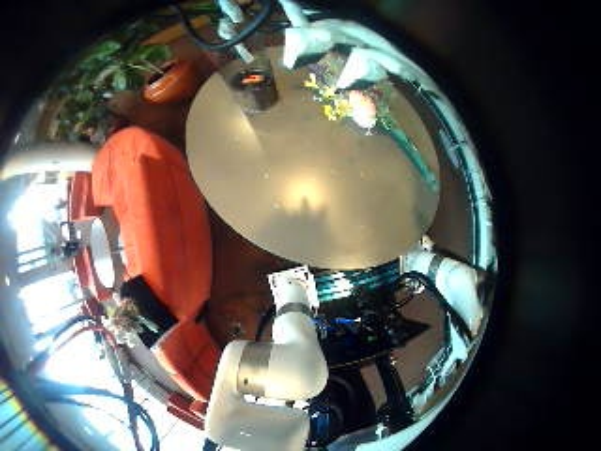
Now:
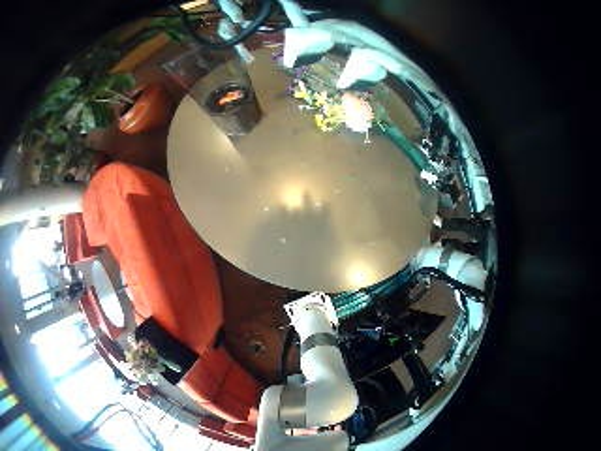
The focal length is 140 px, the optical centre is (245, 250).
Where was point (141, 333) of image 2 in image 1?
[127, 290]
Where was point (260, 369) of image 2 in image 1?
hidden
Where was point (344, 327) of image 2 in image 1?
[323, 314]
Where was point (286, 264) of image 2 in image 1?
[275, 229]
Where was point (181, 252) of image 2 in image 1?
[181, 219]
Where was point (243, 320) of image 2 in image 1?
[228, 299]
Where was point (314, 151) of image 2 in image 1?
[319, 135]
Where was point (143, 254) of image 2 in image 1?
[145, 212]
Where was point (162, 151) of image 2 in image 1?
[182, 123]
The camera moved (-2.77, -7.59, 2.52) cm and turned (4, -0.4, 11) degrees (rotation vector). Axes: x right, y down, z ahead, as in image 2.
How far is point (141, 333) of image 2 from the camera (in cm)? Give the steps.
Same point in image 1: (127, 290)
Lens distortion: too large to triangulate
Depth by eye ≈ 60.3 cm
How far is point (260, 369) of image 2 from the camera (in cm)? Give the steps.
Same point in image 1: hidden, so can't triangulate
Depth by eye ≈ 128.2 cm
